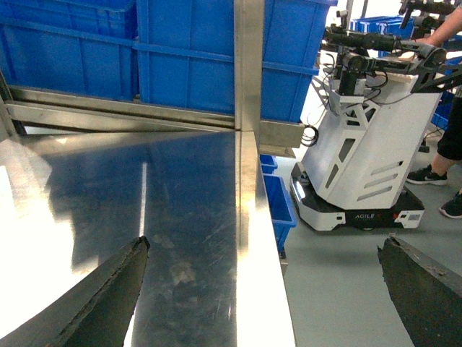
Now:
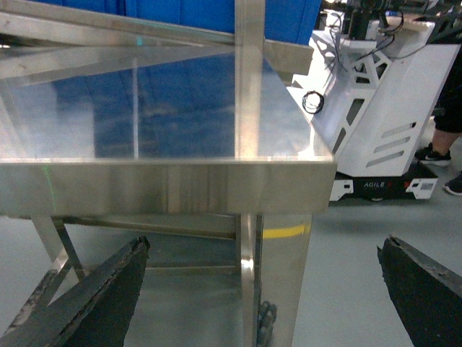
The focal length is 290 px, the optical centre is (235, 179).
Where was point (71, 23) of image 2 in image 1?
[93, 111]
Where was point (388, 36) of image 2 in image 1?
[374, 90]
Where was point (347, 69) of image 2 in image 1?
[338, 114]
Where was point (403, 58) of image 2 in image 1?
[390, 104]
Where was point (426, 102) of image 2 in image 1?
[412, 143]
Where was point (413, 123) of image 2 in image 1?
[401, 162]
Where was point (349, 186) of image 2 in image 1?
[342, 217]
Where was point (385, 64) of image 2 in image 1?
[373, 109]
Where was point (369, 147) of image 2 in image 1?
[359, 182]
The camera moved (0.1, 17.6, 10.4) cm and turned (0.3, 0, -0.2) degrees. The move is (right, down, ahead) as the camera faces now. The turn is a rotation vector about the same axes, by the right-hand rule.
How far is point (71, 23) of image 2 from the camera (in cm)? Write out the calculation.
Same point in image 1: (93, 111)
Lens distortion: small
Without the rotation = (93, 111) rotated by (-0.3, 0, 0.2) degrees = (93, 112)
Shift in y = 112 - 23 = 89 px
Pixels from centre = 112 - 179 = -67 px
Depth = (focal length × move down - pixels from centre × move ahead) / shift = (290 × 17.6 - (-67) × 10.4) / 89 = (5104 - (-696.8)) / 89 = 5800.8 / 89 = 65.2 cm
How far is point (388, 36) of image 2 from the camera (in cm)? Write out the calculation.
Same point in image 1: (374, 90)
Lens distortion: small
Without the rotation = (374, 90) rotated by (-0.3, 0, 0.2) degrees = (374, 92)
Shift in y = 92 - 36 = 56 px
Pixels from centre = 92 - 179 = -87 px
Depth = (focal length × move down - pixels from centre × move ahead) / shift = (290 × 17.6 - (-87) × 10.4) / 56 = (5104 - (-904.8)) / 56 = 6008.8 / 56 = 107.3 cm
